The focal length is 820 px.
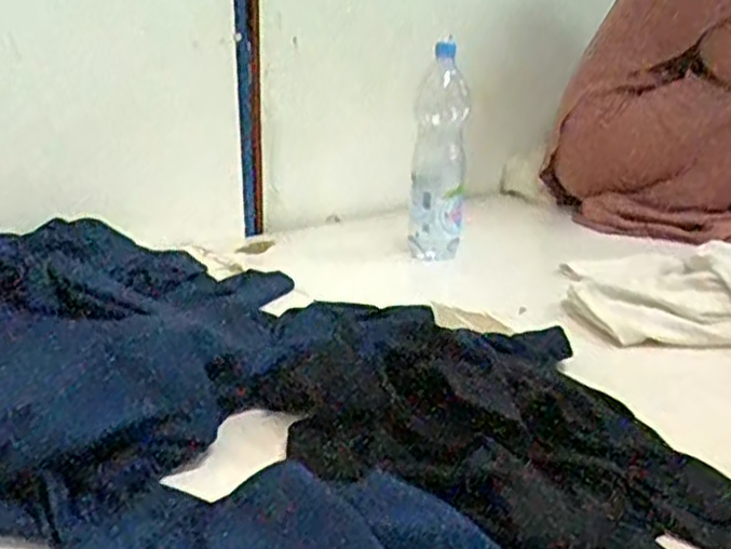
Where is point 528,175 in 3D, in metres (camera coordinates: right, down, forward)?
(0.347, -0.210, 1.720)

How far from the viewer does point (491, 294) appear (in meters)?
1.454

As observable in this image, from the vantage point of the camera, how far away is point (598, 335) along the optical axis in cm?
97.6

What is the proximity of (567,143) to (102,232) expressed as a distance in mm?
850

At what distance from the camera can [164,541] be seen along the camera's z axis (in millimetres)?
546

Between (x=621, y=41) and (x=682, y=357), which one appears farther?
(x=621, y=41)

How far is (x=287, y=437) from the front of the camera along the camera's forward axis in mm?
733

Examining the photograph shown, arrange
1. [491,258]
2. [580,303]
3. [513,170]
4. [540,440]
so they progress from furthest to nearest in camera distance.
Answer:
1. [513,170]
2. [491,258]
3. [580,303]
4. [540,440]

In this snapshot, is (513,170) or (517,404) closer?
(517,404)

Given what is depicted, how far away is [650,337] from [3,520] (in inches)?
27.50

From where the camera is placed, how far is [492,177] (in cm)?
184.2

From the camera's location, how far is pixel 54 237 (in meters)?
1.002

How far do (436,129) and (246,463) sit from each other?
2.351ft

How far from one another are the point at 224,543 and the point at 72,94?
0.915m

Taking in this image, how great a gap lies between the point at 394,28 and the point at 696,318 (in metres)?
0.634

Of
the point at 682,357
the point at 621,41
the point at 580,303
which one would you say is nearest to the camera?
the point at 682,357

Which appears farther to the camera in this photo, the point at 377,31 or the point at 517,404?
the point at 377,31

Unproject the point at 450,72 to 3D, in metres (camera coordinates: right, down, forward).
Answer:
(0.128, -0.301, 1.215)

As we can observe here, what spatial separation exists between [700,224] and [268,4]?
0.835 m

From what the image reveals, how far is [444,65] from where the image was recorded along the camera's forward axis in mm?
1215

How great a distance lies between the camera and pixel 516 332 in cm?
99.5

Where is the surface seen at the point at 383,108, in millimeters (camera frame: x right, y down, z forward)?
(31, -273, 1343)

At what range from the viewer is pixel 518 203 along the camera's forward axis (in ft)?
5.394
